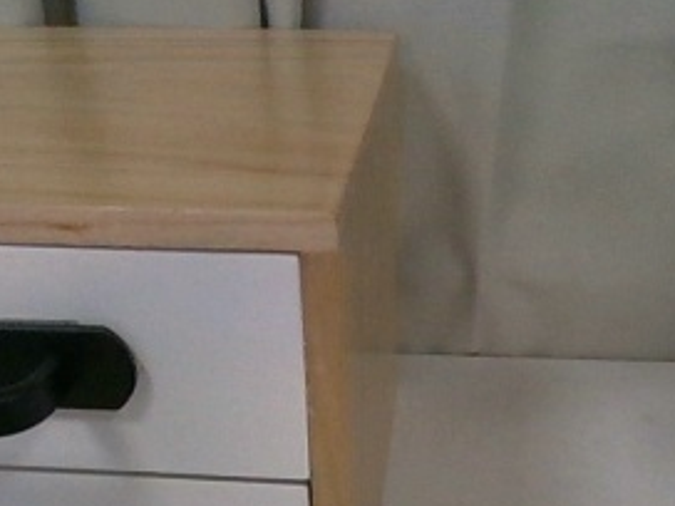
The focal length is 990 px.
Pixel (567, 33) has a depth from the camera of 54.1 cm.
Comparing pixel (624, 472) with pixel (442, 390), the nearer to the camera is pixel (624, 472).
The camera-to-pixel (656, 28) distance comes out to 53.8 cm.
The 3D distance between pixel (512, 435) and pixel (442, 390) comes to 6.2 cm.
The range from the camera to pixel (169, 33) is 53.2 cm.
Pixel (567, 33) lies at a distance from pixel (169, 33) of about 20.8 cm.
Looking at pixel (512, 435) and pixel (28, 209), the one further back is pixel (512, 435).
